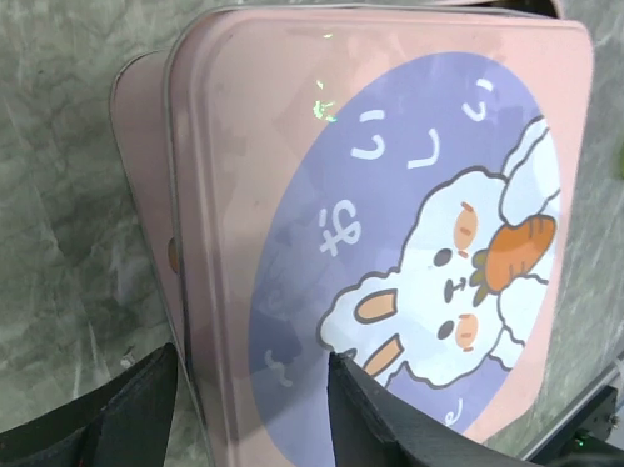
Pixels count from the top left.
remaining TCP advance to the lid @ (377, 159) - 4.5 cm.
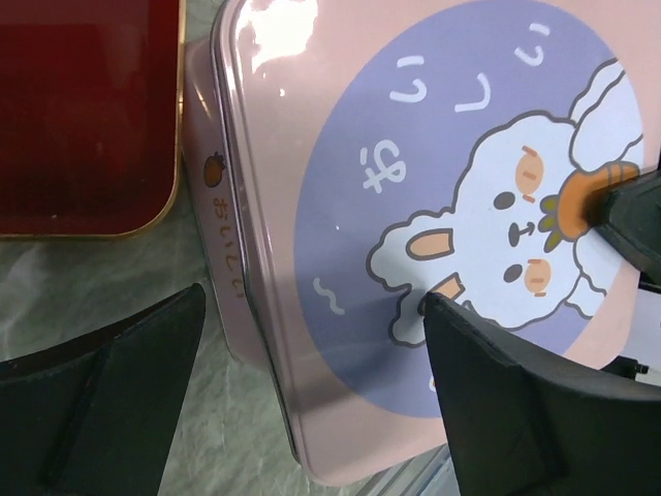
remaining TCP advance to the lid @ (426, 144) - 2.8 cm.
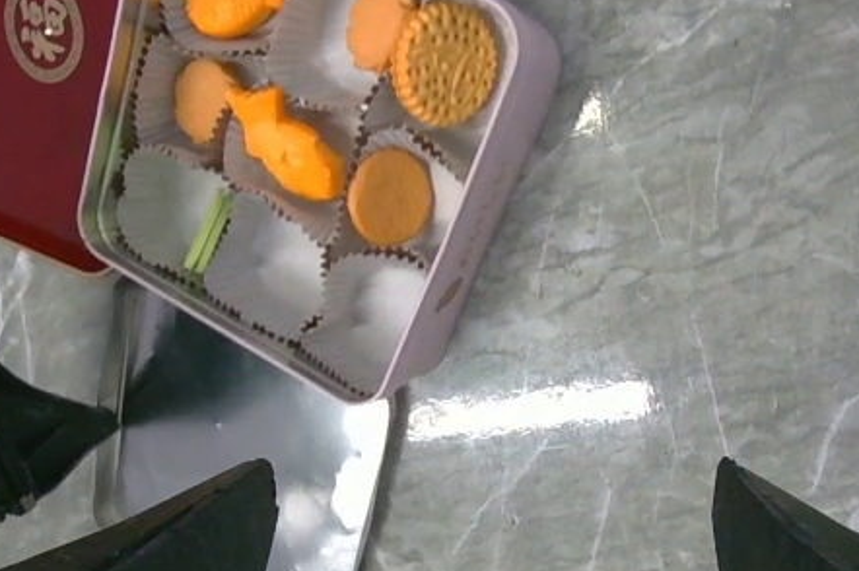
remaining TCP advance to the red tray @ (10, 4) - 34.6 cm.
